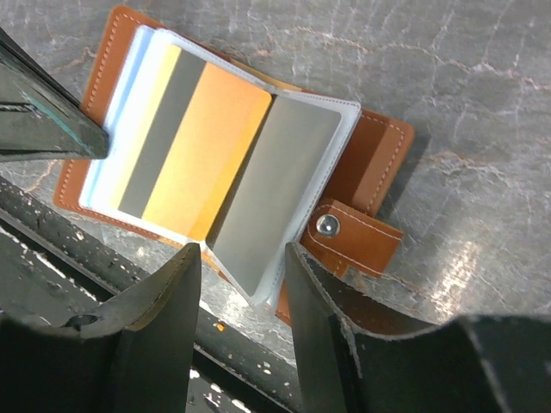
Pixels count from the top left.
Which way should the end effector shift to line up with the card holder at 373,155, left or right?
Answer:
Right for the card holder at 373,155.
